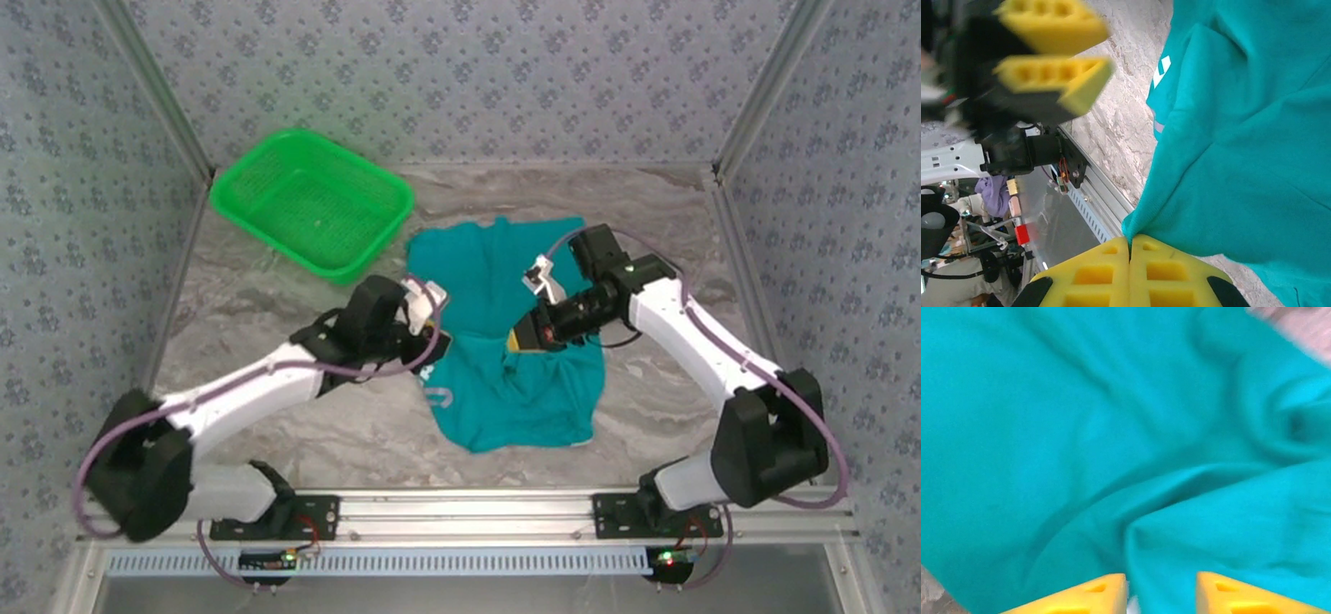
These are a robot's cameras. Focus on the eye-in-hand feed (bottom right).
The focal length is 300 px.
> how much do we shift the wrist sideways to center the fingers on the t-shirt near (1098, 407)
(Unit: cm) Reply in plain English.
The left-right offset of the t-shirt near (1098, 407) with respect to the end effector is 4.8 cm to the left.
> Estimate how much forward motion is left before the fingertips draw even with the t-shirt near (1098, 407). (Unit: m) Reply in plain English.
Looking down the gripper's axis, the fingertips are behind the t-shirt near (1098, 407) by 0.169 m.
